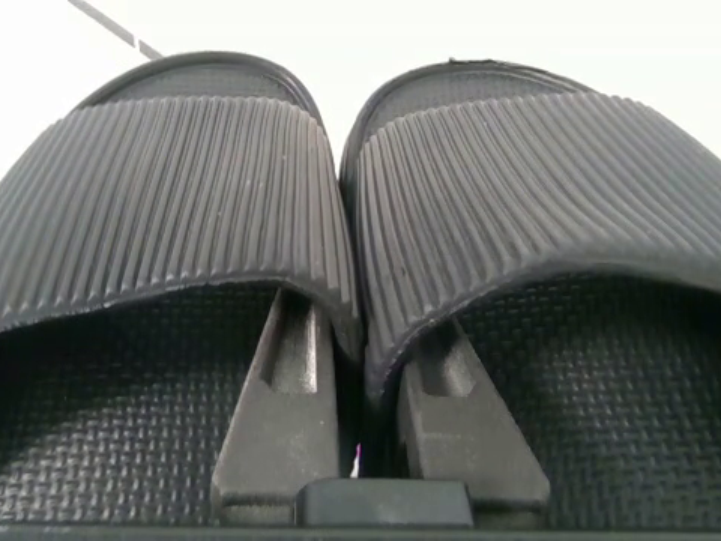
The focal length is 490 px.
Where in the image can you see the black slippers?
(200, 196)

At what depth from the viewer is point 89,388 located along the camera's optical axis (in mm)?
92

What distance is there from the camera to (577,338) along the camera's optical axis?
105mm

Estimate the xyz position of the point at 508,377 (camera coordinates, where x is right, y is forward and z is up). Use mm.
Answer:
(29, 101, -22)

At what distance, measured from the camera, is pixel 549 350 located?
0.104m

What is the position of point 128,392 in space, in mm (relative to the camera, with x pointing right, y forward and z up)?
(-46, 93, -24)

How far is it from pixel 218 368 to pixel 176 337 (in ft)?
0.038

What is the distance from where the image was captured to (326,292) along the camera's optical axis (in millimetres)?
69

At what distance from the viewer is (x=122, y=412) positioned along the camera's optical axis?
3.59 inches

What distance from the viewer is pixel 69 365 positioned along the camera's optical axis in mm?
94

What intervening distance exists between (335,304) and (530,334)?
0.177ft

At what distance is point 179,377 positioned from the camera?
0.095 meters

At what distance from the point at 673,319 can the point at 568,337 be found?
2.2 cm

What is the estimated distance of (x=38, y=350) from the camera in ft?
0.308

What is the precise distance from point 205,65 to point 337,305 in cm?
10.3
